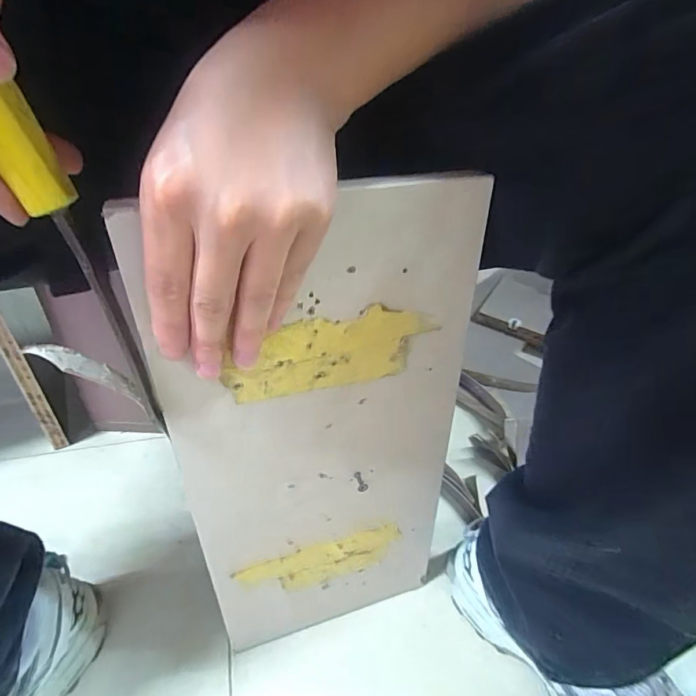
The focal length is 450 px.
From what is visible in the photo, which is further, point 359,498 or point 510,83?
point 359,498

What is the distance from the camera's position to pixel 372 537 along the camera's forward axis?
1.283 ft

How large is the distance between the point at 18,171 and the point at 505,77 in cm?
28.9

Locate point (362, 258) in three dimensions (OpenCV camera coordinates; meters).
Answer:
(0.008, -0.049, 0.247)

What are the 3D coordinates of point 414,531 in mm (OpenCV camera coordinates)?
(60, 166, 409)

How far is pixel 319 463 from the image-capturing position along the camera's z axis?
1.057 feet

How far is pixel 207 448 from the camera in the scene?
28.1cm

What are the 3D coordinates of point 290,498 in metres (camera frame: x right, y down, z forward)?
(-0.042, 0.110, 0.332)

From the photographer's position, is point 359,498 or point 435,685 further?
point 435,685

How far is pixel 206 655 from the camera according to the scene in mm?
421

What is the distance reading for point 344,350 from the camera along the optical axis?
10.83 inches

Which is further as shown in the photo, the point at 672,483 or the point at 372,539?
the point at 372,539

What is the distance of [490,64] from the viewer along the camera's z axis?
31.2 centimetres

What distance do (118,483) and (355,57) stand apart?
0.542 meters

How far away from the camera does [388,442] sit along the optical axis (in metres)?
0.331

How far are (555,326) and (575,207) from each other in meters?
0.092

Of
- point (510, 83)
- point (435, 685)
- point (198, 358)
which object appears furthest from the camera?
point (435, 685)

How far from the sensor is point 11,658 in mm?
315

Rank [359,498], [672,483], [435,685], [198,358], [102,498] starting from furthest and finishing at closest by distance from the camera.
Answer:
[102,498], [435,685], [359,498], [672,483], [198,358]

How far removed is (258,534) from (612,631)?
26.1cm

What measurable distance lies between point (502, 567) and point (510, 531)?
3.1 centimetres

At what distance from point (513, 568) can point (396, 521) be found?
0.098m

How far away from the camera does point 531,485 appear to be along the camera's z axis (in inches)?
13.40
